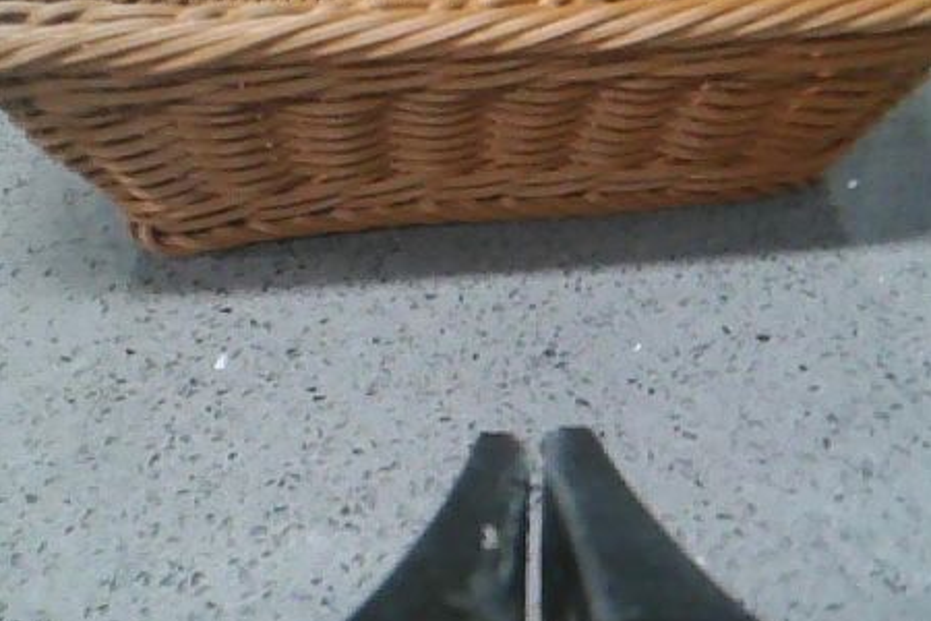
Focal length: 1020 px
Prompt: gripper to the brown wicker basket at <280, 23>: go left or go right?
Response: Left.

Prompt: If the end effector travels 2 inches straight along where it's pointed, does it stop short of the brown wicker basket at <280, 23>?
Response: Yes.

